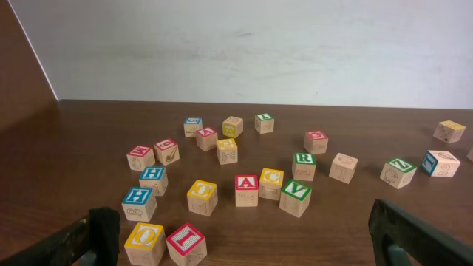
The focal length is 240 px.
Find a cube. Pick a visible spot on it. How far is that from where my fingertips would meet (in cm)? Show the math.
Where the fingertips would meet: at (234, 218), depth ≈ 9.5 cm
Cube: at (138, 203), depth ≈ 28.6 cm
Forward = object depth - fingertip depth = 28.6 - 9.5 = 19.1 cm
Right of the fingertips ≈ -11.6 cm
Down from the fingertips ≈ 5.0 cm
Total distance = sqrt(forward^2 + right^2 + down^2) = sqrt(19.1^2 + (-11.6)^2 + 5.0^2) = 22.9 cm
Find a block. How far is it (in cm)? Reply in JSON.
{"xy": [145, 244], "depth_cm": 23.9}
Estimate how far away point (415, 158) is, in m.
0.410
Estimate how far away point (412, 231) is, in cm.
7.0
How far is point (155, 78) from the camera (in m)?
0.609
